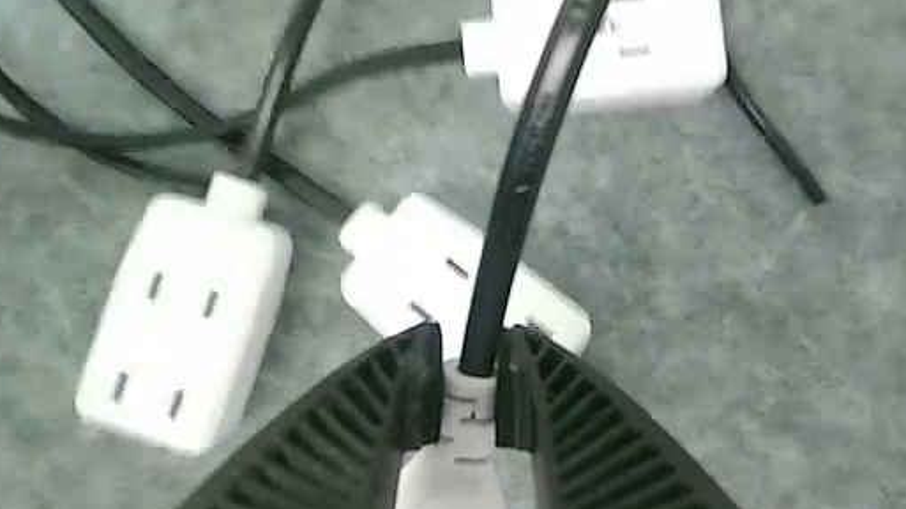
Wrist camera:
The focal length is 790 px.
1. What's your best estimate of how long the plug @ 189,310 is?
roughly 56 mm
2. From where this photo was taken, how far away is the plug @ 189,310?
roughly 163 mm
